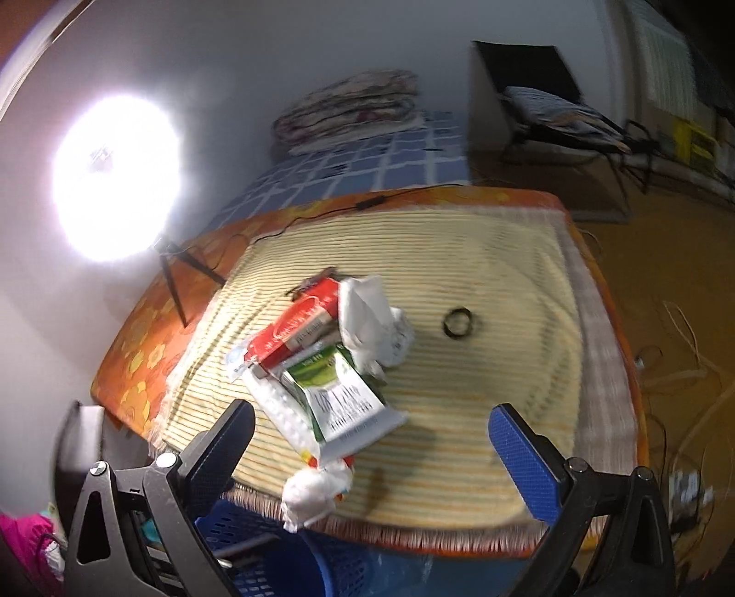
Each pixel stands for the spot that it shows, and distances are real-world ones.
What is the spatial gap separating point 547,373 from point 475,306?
0.125 metres

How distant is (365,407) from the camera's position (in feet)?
0.840

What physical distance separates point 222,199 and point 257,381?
43.77 inches

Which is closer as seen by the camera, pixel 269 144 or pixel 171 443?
pixel 171 443

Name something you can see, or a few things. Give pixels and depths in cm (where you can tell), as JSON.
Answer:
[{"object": "bright lamp", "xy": [114, 179]}, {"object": "basket", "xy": [275, 551]}, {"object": "mat", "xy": [459, 413], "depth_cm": 25.9}, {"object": "ball", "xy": [312, 496], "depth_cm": 21.0}]

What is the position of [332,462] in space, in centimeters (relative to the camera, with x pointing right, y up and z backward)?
(-3.5, -13.4, -24.0)

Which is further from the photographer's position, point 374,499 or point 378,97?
point 378,97

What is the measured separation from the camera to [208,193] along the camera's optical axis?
1.007 metres

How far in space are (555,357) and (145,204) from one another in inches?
26.17

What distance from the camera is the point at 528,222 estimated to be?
0.417 meters

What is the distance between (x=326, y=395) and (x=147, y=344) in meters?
0.547

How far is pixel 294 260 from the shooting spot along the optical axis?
498 millimetres

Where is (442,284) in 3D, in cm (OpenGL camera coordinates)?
(9.8, 4.6, -36.9)

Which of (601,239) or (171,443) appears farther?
(601,239)

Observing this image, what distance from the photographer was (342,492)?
0.747 ft

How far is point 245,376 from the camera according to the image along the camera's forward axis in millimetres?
340

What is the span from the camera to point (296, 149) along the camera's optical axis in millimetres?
1227

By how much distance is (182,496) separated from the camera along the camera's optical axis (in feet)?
0.191
